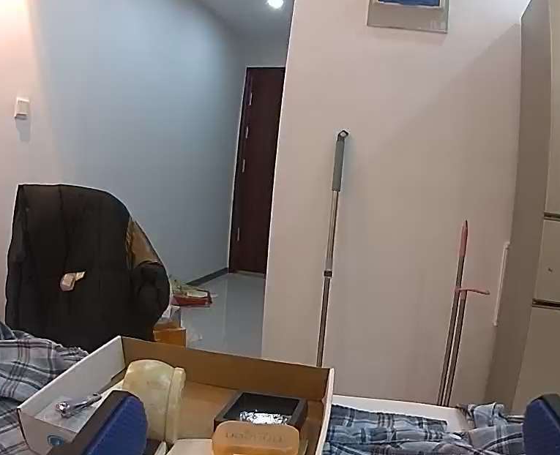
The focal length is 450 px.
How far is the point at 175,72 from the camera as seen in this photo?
330.7cm

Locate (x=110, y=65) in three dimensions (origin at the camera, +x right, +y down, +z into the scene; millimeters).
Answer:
(-1063, -1007, 2524)

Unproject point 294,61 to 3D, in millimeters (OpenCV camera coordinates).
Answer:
(48, -684, 1770)

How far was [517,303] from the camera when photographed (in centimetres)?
129.6

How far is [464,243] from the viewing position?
139.0 centimetres

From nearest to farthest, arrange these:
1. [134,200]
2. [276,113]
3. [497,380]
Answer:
[497,380] < [134,200] < [276,113]

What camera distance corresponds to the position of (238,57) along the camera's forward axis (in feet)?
14.427

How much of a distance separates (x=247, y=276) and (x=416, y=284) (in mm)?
3012

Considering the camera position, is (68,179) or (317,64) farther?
(68,179)

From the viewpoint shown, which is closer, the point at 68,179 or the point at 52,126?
the point at 52,126

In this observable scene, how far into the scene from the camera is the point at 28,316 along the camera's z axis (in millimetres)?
1465

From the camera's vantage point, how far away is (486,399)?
4.999ft

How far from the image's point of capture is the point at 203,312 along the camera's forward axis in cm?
323.1

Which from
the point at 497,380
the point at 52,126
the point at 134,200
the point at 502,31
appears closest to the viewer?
the point at 497,380

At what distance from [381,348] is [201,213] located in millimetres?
2674

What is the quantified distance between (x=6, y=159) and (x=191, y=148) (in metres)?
1.978

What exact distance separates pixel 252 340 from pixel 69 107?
1753mm

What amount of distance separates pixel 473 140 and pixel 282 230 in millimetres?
834

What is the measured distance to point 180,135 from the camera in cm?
351.4

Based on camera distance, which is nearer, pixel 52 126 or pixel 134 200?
pixel 52 126

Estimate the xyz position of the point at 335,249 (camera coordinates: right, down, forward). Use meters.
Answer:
(0.216, 0.083, 1.741)

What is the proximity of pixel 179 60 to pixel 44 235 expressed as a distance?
2.309 metres

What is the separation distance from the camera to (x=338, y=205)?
1.734 m
